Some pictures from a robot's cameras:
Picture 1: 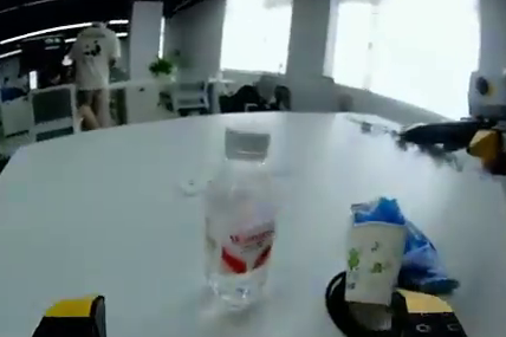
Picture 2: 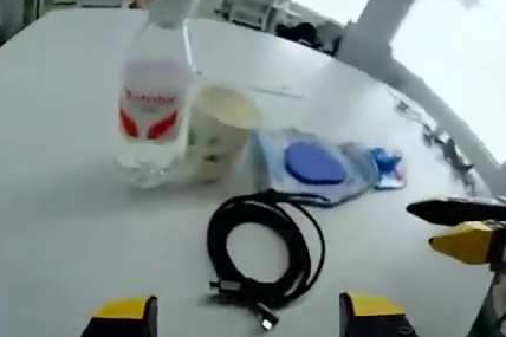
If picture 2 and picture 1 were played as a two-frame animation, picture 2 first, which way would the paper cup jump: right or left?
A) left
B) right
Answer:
B)
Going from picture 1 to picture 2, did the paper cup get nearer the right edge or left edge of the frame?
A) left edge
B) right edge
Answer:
A)
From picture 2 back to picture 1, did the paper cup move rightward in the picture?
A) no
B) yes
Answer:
B)
